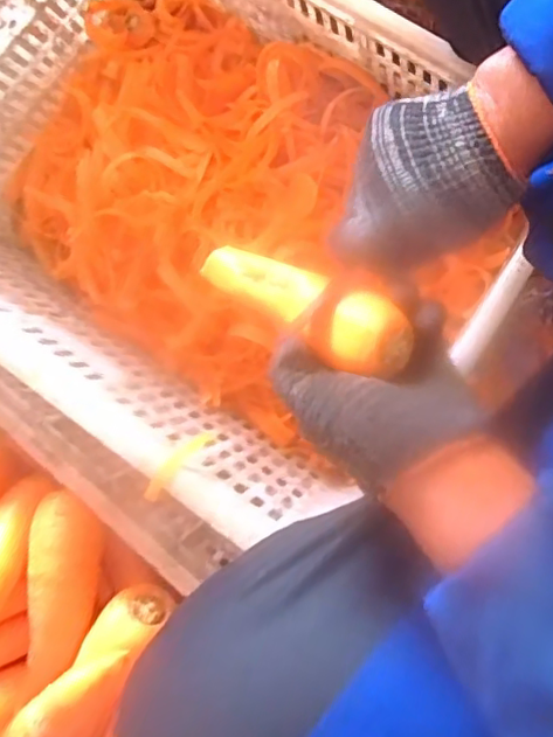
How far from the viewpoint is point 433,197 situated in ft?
1.170

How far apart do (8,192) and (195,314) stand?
1.130 ft

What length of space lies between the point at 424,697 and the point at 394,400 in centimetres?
15.2

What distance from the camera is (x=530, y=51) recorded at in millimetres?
312

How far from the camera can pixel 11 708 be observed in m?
0.688

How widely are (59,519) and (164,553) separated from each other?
92 millimetres

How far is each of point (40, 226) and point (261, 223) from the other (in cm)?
29.4

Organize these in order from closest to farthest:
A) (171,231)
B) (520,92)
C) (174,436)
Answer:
1. (520,92)
2. (174,436)
3. (171,231)

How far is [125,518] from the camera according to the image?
629mm

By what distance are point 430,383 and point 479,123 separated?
148 mm

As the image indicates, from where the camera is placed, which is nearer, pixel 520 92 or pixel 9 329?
pixel 520 92

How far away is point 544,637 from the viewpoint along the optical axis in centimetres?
31.8

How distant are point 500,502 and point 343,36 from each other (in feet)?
1.538

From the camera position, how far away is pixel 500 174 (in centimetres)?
34.7

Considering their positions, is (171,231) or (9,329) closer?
(9,329)

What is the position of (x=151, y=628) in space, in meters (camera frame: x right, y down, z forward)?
(-0.086, 0.186, 0.622)

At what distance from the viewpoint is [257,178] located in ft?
2.306

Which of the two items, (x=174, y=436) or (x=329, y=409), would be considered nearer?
(x=329, y=409)

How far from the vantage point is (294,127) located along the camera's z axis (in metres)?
0.684

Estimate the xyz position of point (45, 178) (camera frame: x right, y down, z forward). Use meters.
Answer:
(-0.282, -0.249, 0.869)

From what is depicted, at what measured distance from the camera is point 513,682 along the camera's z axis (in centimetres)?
32.5

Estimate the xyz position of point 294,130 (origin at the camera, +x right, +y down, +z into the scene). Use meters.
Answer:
(0.018, -0.258, 0.686)

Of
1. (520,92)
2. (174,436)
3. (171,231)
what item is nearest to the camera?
(520,92)
